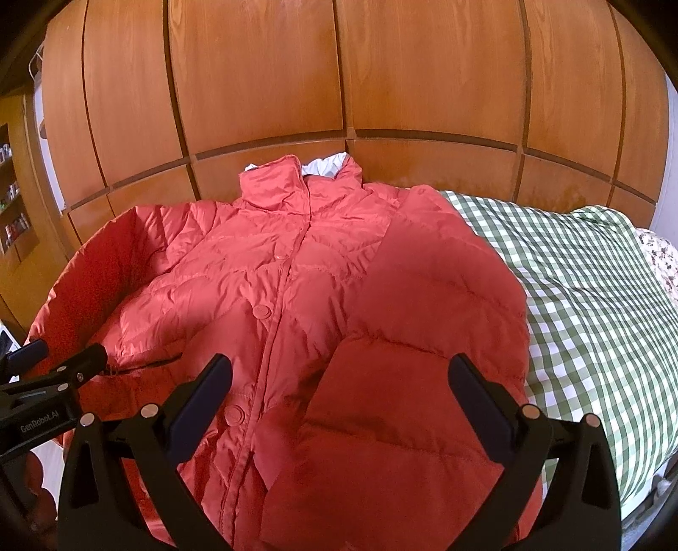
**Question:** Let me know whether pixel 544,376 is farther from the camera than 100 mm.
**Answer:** yes

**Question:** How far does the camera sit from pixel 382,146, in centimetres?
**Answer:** 47 cm

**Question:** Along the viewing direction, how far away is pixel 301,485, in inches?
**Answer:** 4 in

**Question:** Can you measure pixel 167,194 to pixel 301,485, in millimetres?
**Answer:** 780 mm

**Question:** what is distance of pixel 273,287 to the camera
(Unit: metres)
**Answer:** 0.27 m

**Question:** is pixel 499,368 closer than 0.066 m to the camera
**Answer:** no

